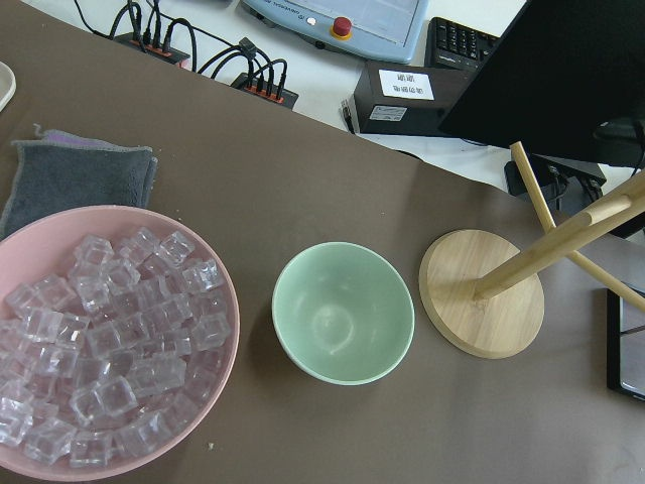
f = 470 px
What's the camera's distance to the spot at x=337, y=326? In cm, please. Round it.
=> 46cm
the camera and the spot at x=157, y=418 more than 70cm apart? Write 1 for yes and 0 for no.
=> 0
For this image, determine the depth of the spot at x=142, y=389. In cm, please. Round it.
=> 36cm
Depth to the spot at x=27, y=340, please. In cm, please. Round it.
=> 36cm
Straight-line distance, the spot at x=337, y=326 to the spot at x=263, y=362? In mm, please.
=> 79mm
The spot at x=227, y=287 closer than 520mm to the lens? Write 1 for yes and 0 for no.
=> 1
